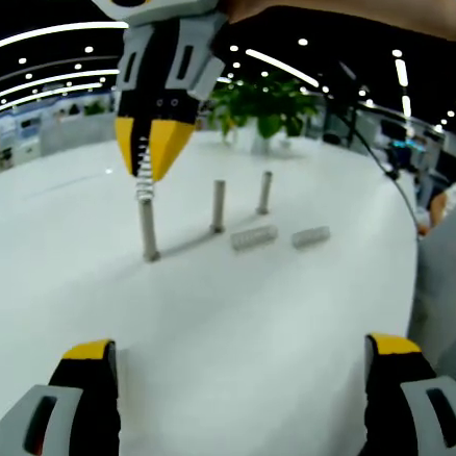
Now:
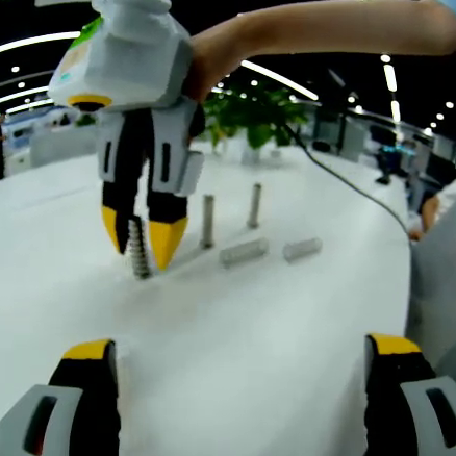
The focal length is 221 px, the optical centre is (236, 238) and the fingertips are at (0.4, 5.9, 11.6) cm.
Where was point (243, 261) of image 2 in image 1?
[252, 246]
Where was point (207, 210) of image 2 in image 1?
[218, 195]
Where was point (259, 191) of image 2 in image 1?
[270, 178]
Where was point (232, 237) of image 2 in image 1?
[242, 223]
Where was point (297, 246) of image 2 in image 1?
[305, 233]
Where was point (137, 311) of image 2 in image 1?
[143, 302]
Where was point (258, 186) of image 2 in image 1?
[269, 174]
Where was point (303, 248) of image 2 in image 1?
[311, 235]
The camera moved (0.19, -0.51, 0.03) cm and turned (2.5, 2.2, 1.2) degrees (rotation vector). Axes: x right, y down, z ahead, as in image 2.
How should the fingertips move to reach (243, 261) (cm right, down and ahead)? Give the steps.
In image 1: (252, 246)
Lens distortion: small
Without the rotation = (252, 246) rotated by (-2.5, -2.2, -1.2) degrees = (244, 255)
Disparity in y = 255 - 261 = -6 px, too small to triangulate
Depth by eye ~ 22.8 cm
Right of the camera = (x - centre x) * depth / focal length = (243 - 236) * 22.8 / 221 = 0.7 cm
Down from the camera = (y - centre y) * depth / focal length = (261 - 238) * 22.8 / 221 = 2.4 cm
Offset = (right, down, depth) - fingertips = (0.7, 2.4, 22.8) - (0.4, 5.9, 11.6) = (0.3, -3.5, 11.2) cm
Would closing now pinch that exact spot? no
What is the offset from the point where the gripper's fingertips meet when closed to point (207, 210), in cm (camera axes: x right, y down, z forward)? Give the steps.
In image 1: (218, 195)
Lens distortion: small
Without the rotation = (218, 195) rotated by (-2.5, -2.2, -1.2) degrees = (209, 205)
Disparity in y = 205 - 210 = -5 px, too small to triangulate
Depth by eye ~ 22.3 cm
Right of the camera = (x - centre x) * depth / focal length = (207 - 236) * 22.3 / 221 = -2.9 cm
Down from the camera = (y - centre y) * depth / focal length = (210 - 238) * 22.3 / 221 = -2.8 cm
Offset = (right, down, depth) - fingertips = (-2.9, -2.8, 22.3) - (0.4, 5.9, 11.6) = (-3.3, -8.7, 10.7) cm
Would closing now pinch that exact spot? no
